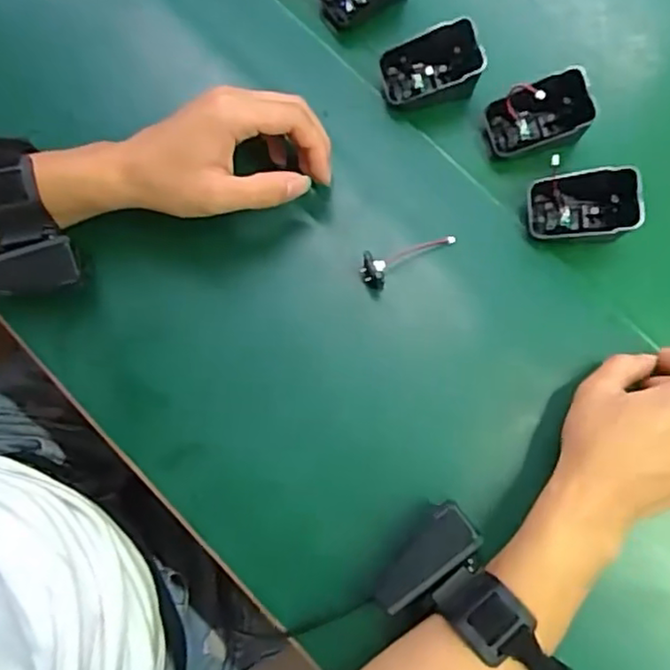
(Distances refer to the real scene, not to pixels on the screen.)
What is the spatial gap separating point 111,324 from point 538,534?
0.983 ft

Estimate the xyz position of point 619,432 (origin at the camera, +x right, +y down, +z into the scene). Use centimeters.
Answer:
(15.9, 5.4, 35.1)

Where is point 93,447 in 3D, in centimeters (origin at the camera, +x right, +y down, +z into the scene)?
(-20.2, 9.4, 53.6)

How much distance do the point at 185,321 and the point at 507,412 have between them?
220 millimetres

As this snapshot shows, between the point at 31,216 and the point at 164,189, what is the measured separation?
0.288 feet

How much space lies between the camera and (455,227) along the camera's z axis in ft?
1.448

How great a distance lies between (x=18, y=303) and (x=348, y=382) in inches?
8.93

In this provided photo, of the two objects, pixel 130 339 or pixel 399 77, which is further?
pixel 399 77

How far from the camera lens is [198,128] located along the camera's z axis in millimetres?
385

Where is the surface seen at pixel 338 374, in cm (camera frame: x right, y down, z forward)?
(0.3, 2.7, 42.6)

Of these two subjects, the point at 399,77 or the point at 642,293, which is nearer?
the point at 399,77

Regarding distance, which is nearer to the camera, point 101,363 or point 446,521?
point 446,521

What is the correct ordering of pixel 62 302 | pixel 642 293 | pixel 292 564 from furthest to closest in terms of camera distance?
pixel 642 293, pixel 62 302, pixel 292 564

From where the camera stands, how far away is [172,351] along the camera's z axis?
42.6 cm

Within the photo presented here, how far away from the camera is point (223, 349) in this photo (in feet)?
1.404

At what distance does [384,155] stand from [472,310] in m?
0.130

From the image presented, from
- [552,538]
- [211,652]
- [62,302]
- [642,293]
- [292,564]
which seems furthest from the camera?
[642,293]

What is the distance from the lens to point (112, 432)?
417mm

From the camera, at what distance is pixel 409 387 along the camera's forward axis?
1.381 ft

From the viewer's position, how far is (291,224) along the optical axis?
0.455 m

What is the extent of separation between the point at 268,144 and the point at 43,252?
16.5 centimetres

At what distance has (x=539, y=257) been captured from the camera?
0.438 m

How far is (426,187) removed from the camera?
0.453 metres
